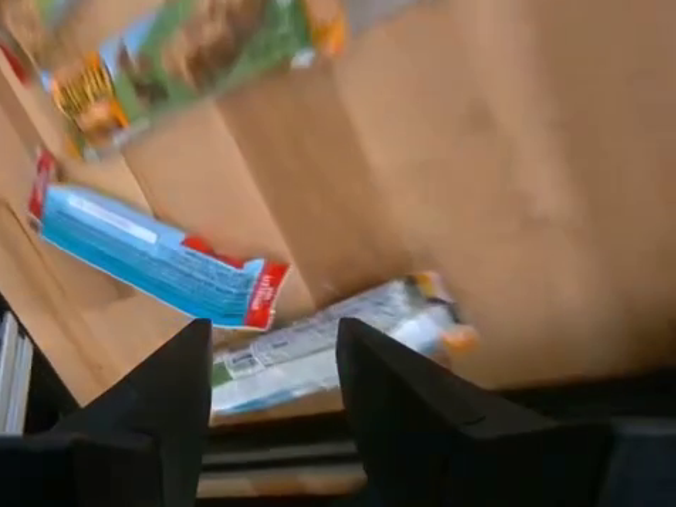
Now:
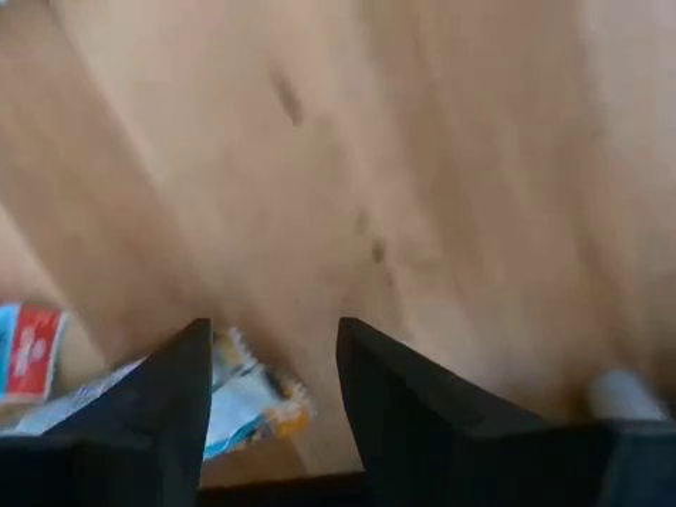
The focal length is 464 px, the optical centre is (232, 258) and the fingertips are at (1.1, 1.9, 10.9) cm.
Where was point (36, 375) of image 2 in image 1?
[263, 311]
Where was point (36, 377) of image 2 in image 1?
[263, 312]
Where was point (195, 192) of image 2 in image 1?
[406, 182]
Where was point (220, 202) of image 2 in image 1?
[423, 188]
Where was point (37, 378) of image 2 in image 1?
[264, 314]
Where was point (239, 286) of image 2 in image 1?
[427, 246]
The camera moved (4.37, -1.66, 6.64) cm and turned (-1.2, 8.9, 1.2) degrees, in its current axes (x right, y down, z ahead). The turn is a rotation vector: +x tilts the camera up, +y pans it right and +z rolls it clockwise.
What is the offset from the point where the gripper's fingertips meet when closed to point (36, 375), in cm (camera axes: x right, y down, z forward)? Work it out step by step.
In image 1: (263, 311)
Lens distortion: small
Without the rotation = (263, 311) rotated by (1.2, -8.9, -1.2) degrees = (192, 301)
Disparity in x = 192 - 36 = 156 px
Pixels from centre = 192 - 232 = -40 px
Depth = (focal length × move right - pixels from centre × move ahead) / disparity = (464 × 4.37 - (-40) × 6.64) / 156 = (2027.68 - (-265.6)) / 156 = 2293.28 / 156 = 14.7 cm
Right of the camera = (x - centre x) × depth / focal length = (36 - 232) × 14.7 / 464 = -6.2 cm
Down from the camera = (y - centre y) × depth / focal length = (375 - 258) × 14.7 / 464 = 3.7 cm
From the fingertips = (right, down, depth) - fingertips = (-6.2, 3.7, 14.7) - (1.1, 1.9, 10.9) = (-7.3, 1.8, 3.8) cm
Would closing now pinch that exact spot? no
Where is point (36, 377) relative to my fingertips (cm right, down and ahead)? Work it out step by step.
In image 1: (263, 312)
Lens distortion: small
Without the rotation = (263, 312) rotated by (1.2, -8.9, -1.2) degrees = (192, 302)
Disparity in x = 192 - 36 = 156 px
Pixels from centre = 192 - 232 = -40 px
Depth = (focal length × move right - pixels from centre × move ahead) / disparity = (464 × 4.37 - (-40) × 6.64) / 156 = (2027.68 - (-265.6)) / 156 = 2293.28 / 156 = 14.7 cm
Right of the camera = (x - centre x) × depth / focal length = (36 - 232) × 14.7 / 464 = -6.2 cm
Down from the camera = (y - centre y) × depth / focal length = (377 - 258) × 14.7 / 464 = 3.8 cm
From the fingertips = (right, down, depth) - fingertips = (-6.2, 3.8, 14.7) - (1.1, 1.9, 10.9) = (-7.3, 1.9, 3.8) cm
Would closing now pinch that exact spot? no
